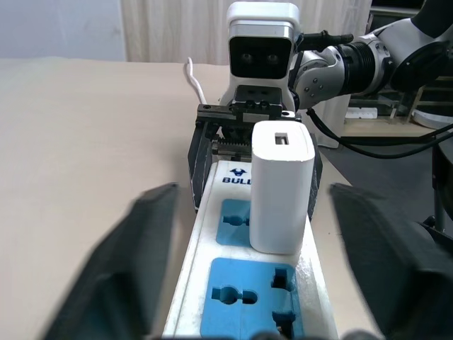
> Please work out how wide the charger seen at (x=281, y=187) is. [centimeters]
2.3 cm
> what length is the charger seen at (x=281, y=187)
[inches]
2.3 in
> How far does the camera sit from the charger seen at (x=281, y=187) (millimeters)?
104 mm
